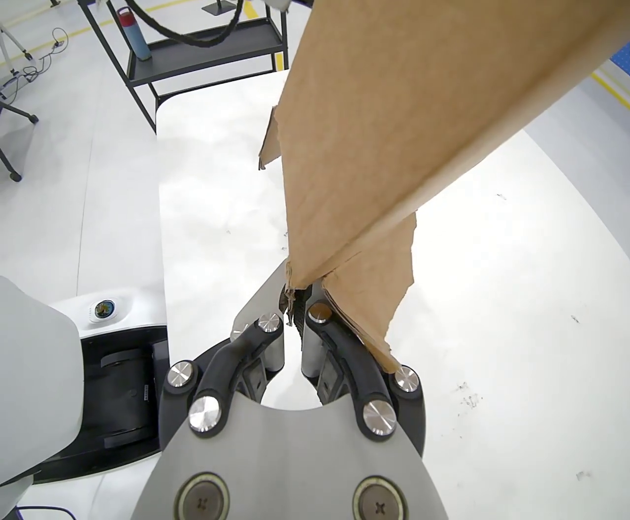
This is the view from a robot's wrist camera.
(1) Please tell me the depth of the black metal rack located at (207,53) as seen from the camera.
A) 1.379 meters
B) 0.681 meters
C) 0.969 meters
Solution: C)
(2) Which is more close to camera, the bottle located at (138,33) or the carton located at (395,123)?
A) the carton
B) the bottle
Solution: A)
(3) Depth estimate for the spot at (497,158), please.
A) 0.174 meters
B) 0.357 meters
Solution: B)
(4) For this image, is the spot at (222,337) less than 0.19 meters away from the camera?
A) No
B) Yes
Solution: A)
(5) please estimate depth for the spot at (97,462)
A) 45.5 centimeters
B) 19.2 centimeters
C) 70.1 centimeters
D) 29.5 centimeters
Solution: A)
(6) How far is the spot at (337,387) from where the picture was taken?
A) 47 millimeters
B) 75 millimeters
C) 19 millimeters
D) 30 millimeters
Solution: B)
